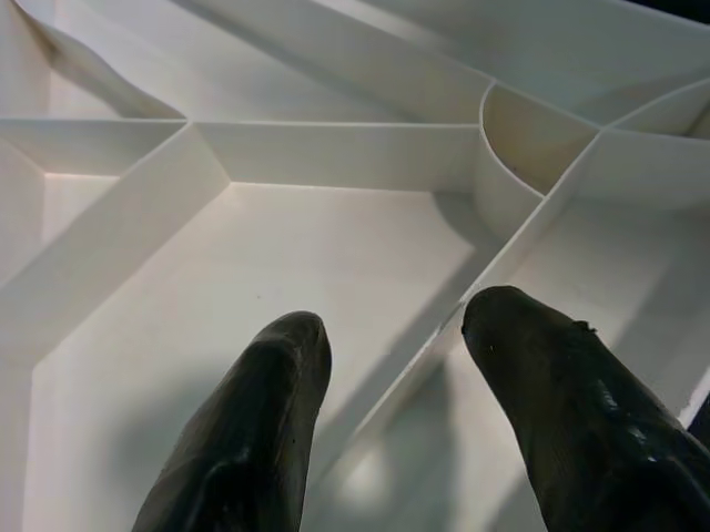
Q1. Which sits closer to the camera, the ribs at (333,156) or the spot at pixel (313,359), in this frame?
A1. the spot at pixel (313,359)

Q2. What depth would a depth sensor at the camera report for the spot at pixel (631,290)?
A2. about 13.1 centimetres

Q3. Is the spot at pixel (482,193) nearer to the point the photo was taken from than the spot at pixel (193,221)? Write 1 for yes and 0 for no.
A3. 1

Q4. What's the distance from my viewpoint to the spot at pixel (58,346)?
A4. about 16.8 centimetres

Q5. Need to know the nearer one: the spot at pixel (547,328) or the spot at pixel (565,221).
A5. the spot at pixel (547,328)

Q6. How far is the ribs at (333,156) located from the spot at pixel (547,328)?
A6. about 11.8 centimetres

